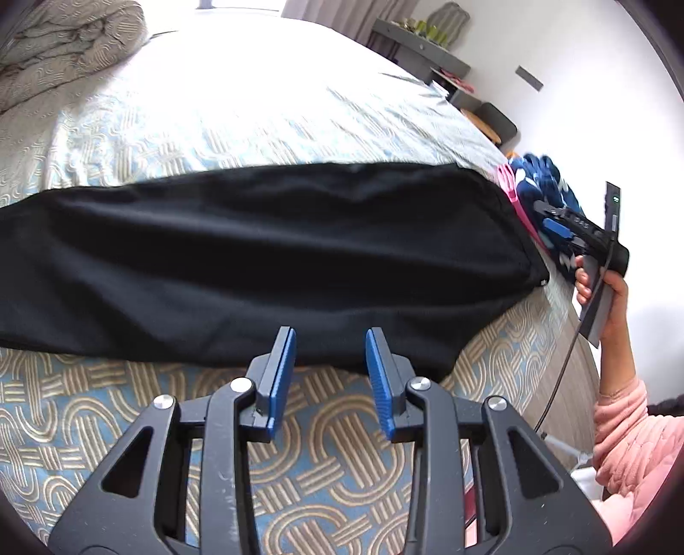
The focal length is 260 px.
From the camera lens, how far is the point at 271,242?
199 millimetres

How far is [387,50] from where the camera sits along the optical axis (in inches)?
78.40

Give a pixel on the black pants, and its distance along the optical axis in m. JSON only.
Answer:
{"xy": [257, 265], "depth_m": 0.192}

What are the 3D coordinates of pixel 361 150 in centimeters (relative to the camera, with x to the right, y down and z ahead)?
(4.4, -17.2, 35.2)

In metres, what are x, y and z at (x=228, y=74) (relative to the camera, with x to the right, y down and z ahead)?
(-0.202, -0.389, 0.387)

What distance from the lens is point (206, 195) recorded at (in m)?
0.22

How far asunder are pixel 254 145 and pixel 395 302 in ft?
0.81

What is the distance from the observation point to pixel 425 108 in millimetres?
573

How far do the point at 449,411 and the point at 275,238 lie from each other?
0.563 ft

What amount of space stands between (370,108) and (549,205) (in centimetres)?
39.5

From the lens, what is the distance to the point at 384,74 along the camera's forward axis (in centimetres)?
65.4

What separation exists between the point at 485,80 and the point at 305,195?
7.680ft

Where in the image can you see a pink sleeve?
(633, 436)

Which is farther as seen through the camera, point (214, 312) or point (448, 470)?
point (214, 312)

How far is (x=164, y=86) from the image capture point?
0.32 metres

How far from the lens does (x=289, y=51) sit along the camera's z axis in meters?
0.55

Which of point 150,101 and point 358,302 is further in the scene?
point 150,101

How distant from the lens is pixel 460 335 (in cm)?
21.9

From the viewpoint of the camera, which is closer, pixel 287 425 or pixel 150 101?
pixel 287 425
